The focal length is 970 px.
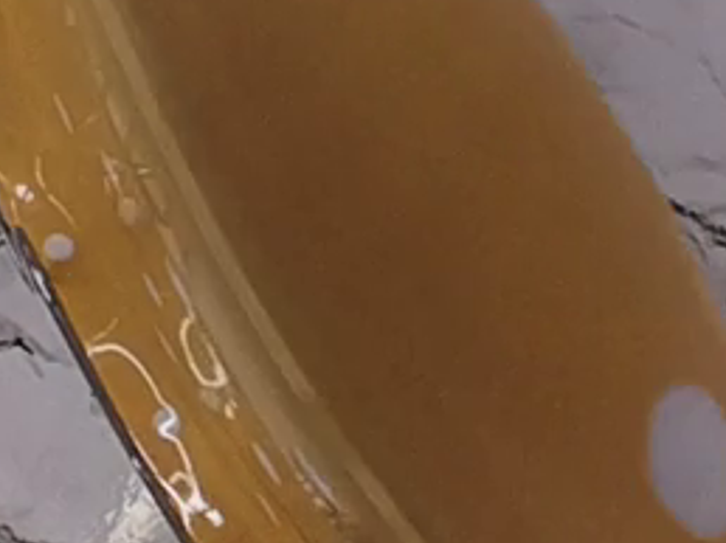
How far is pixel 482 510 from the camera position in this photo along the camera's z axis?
6.2 centimetres

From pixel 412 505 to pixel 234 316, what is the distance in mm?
16

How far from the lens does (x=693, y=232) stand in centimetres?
23.5

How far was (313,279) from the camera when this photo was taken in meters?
0.063

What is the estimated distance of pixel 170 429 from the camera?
0.203m

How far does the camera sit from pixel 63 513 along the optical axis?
0.223 meters

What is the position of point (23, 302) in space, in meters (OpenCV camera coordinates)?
(-0.082, 0.009, 0.227)

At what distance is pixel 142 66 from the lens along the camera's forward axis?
61 mm

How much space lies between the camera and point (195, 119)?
2.45 inches

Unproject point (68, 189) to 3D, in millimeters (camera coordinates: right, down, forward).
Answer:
(-57, -15, 182)

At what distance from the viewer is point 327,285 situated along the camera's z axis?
0.063 metres

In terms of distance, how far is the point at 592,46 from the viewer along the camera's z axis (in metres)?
0.238

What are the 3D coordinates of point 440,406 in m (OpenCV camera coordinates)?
(0.005, 0.009, 0.064)
